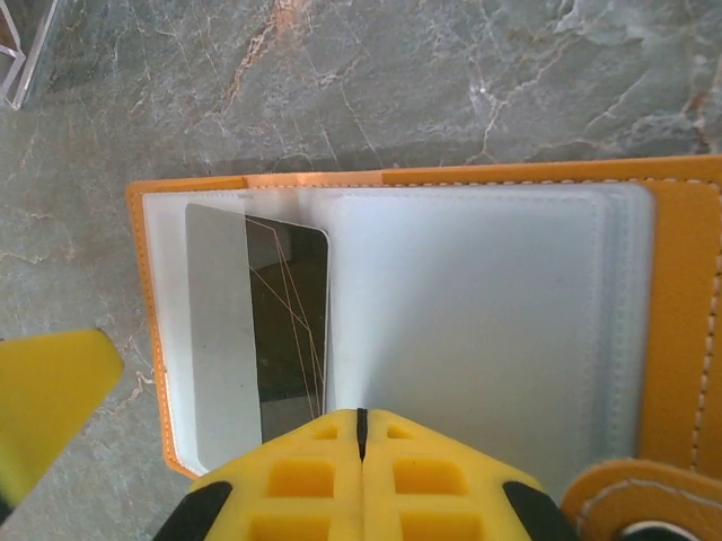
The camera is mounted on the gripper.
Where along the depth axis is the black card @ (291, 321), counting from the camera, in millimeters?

Depth: 111 millimeters.

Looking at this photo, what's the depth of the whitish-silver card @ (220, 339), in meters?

0.131 meters from the camera.

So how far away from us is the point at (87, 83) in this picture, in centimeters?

About 16.0 centimeters.

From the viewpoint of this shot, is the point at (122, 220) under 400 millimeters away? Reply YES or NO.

YES

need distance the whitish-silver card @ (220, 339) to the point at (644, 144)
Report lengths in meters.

Estimated: 0.114 meters.

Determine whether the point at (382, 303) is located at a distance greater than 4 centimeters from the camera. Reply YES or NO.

YES

